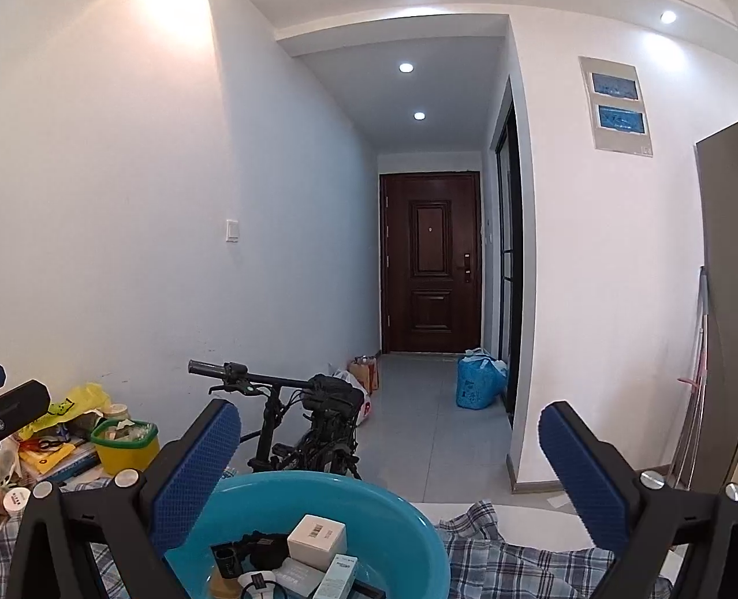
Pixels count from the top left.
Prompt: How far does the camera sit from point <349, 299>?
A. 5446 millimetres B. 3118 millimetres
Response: B.

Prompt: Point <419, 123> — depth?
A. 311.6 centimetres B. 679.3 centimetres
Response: A.

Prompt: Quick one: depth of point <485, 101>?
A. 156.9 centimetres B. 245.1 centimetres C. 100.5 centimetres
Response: B.

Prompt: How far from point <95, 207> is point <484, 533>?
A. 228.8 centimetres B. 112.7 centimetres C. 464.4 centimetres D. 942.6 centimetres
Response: B.

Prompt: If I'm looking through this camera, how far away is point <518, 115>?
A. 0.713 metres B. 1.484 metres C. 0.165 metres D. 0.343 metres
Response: B.

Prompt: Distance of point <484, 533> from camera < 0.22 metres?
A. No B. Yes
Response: A.

